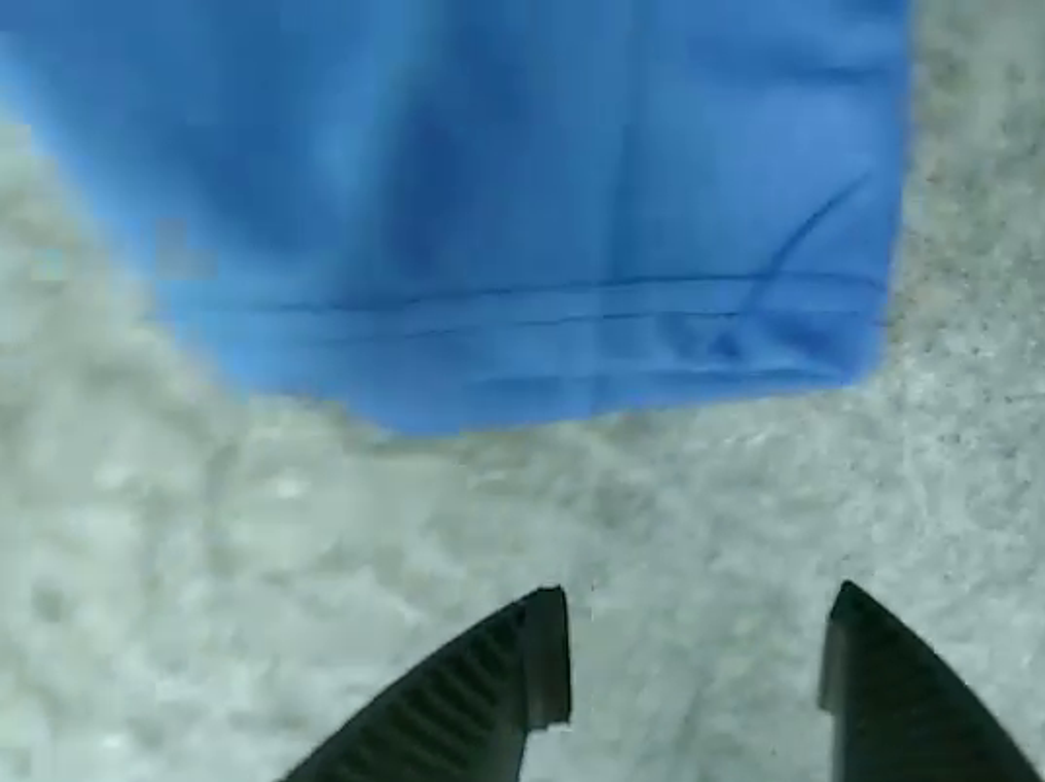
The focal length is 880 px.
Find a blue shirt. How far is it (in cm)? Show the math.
Location: (526, 174)
Edges: (100, 216), (900, 216)
Apparent size = 900 - 100 = 800 px
True size ~ 15.5 cm
Depth = focal length * true size / apparent size = 880 * 15.5 / 800 = 17.1 cm
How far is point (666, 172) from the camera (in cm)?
16.7
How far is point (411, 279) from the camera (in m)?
0.173
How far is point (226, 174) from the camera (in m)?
0.169
